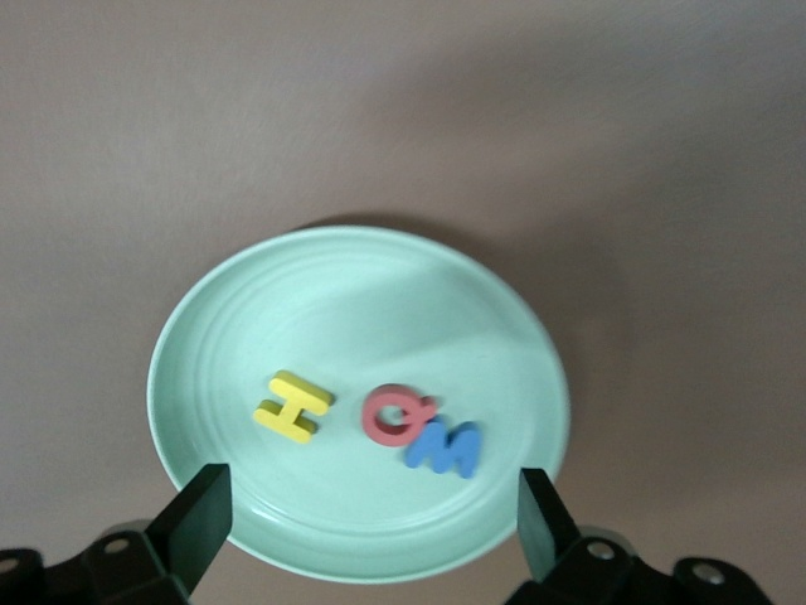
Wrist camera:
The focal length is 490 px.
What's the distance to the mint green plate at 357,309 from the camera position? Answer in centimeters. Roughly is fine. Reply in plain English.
I'd say 24cm.
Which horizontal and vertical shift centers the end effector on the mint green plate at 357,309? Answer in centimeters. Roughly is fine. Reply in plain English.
Shift 1cm left and 6cm up.
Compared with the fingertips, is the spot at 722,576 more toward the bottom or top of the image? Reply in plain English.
The spot at 722,576 is nearer the bottom of the image than the fingertips.
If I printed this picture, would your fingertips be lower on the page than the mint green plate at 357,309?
Yes.
